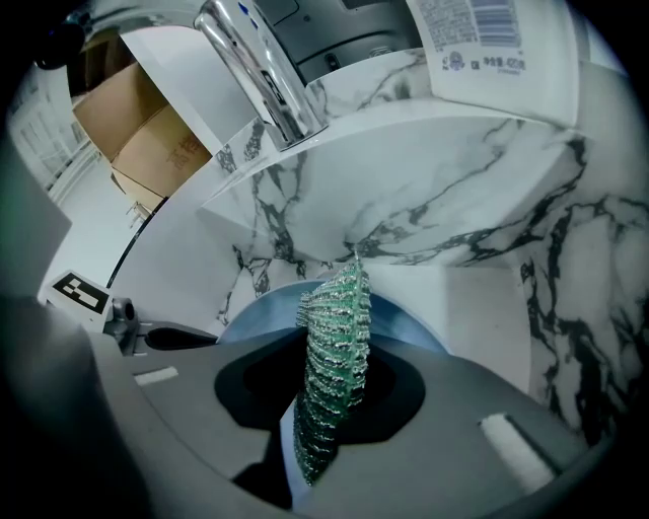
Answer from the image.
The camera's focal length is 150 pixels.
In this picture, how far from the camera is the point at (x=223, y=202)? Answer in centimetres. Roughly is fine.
Approximately 15 cm.
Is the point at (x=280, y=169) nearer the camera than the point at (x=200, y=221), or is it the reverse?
The point at (x=280, y=169).
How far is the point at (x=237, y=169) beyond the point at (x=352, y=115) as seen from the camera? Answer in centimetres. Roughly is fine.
Approximately 10 cm.
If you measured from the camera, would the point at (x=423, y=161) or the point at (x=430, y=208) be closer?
The point at (x=423, y=161).
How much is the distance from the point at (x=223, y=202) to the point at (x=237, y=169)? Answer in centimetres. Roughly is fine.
Approximately 9 cm.
